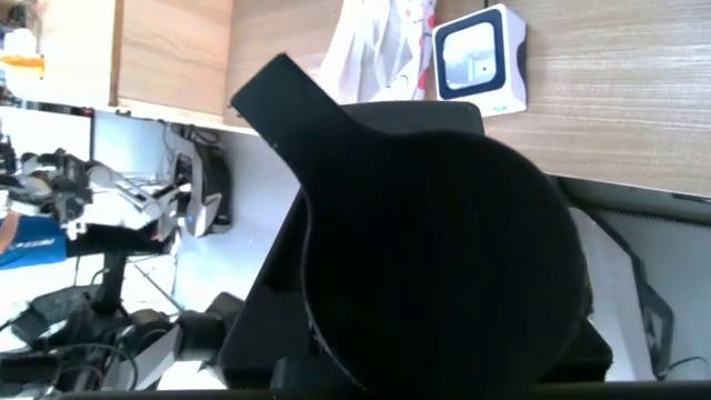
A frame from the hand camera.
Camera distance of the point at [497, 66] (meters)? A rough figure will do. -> About 0.36 meters.
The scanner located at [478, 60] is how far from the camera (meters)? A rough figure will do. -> About 0.37 meters.
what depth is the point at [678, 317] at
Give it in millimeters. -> About 759 millimeters.
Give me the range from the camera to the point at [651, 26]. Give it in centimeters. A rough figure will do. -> About 33 centimeters.
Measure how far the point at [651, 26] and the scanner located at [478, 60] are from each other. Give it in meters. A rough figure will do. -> About 0.15 meters.
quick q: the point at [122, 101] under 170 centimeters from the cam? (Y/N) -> Y.
